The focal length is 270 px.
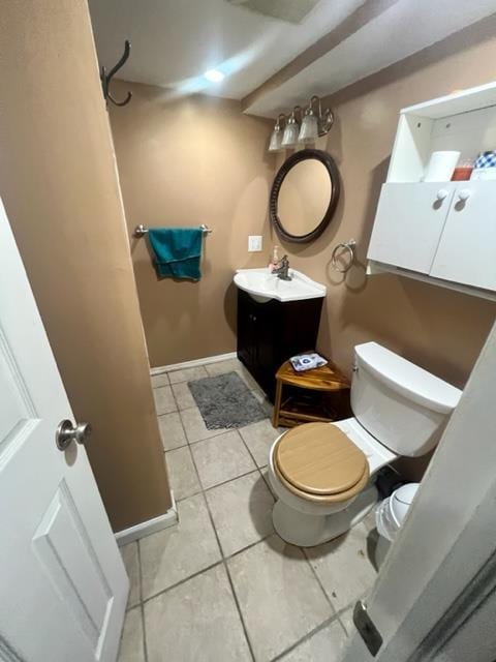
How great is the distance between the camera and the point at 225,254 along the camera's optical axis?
2.29 m

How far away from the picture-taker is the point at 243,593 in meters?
1.08

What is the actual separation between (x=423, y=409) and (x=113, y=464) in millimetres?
1218

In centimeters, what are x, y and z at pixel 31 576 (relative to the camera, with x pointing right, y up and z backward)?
(-40, -45, -50)

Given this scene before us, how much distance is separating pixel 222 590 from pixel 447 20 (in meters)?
2.30

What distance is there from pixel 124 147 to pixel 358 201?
4.96 ft

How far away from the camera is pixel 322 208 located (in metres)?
1.74

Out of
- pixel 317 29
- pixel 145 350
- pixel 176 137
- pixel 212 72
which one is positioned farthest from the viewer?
pixel 176 137

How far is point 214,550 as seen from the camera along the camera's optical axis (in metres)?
1.21

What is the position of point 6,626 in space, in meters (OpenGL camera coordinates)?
(-0.38, -0.46, -0.42)

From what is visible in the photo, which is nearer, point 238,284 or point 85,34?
point 85,34

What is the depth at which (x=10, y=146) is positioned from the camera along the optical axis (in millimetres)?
582

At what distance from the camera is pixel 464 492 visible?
0.32 m

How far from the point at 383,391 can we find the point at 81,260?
4.04ft

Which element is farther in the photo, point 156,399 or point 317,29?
point 156,399

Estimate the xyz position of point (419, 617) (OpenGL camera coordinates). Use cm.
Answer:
(24, -40, -38)

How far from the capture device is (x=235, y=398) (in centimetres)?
214

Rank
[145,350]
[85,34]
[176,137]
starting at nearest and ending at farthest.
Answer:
[85,34] → [145,350] → [176,137]

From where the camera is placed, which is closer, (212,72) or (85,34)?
(85,34)

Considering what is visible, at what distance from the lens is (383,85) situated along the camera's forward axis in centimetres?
129

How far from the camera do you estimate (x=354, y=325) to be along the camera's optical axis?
1629 millimetres

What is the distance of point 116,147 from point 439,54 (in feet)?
5.72

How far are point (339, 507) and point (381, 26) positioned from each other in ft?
6.01
